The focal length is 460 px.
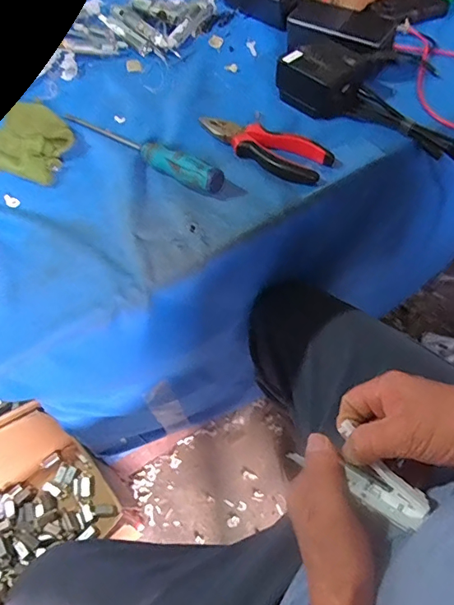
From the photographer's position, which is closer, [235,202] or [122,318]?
[122,318]

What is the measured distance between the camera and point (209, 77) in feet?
1.993

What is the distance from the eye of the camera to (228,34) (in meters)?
0.665

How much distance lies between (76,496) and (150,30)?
0.830 meters

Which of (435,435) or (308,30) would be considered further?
(308,30)

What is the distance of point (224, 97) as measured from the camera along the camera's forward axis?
1.914ft

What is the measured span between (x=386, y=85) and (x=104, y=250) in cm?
39.7

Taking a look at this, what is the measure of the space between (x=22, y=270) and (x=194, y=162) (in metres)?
0.197

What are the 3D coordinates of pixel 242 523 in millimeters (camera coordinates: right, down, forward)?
(29, 425, 891)

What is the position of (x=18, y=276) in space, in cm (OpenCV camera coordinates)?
(-19.6, -2.4, 43.5)

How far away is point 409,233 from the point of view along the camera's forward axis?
0.633 metres

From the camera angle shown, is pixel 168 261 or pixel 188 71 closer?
pixel 168 261

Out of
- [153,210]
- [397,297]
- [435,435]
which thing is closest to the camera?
[435,435]

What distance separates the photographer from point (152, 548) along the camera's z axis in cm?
47.1

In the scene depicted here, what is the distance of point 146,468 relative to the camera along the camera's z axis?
3.155 ft

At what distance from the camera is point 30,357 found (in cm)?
39.9

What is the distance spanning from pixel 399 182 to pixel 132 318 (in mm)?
352

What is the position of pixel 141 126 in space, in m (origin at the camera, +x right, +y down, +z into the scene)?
(-0.102, -0.212, 0.555)

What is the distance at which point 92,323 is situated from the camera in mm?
414

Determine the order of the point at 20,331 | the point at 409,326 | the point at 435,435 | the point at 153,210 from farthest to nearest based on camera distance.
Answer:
the point at 409,326, the point at 153,210, the point at 20,331, the point at 435,435

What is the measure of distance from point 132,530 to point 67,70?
27.62 inches

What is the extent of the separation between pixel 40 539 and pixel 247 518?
392mm

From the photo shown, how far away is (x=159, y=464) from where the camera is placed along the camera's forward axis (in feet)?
3.166
